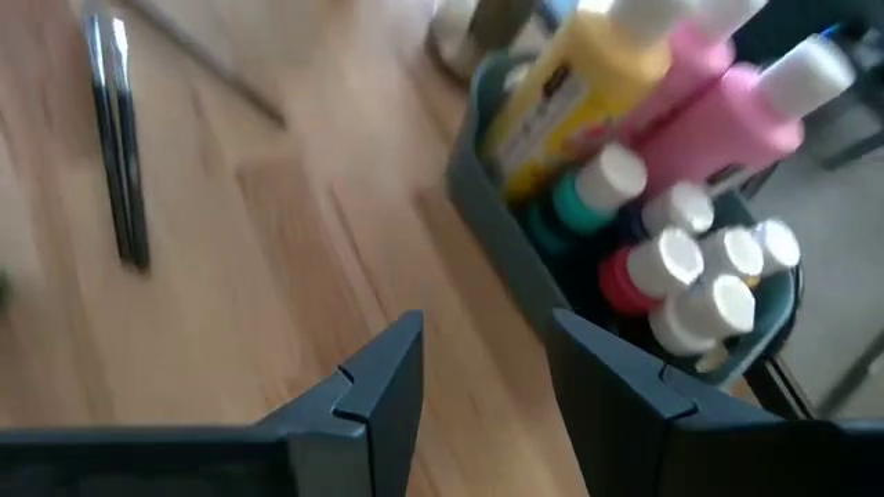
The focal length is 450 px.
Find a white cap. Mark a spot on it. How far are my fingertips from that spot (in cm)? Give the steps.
Where the fingertips would meet: pixel (494, 323), depth ≈ 10.9 cm
White cap: pixel (811, 75), depth ≈ 18.7 cm
Forward = object depth - fingertip depth = 18.7 - 10.9 = 7.8 cm
Right of the fingertips ≈ 14.2 cm
Down from the fingertips ≈ -9.2 cm
Total distance = √(forward² + right² + down²) = √(7.8² + 14.2² + (-9.2)²) = 18.6 cm
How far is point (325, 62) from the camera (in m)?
0.298
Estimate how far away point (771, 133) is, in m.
0.202
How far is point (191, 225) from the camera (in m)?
0.225
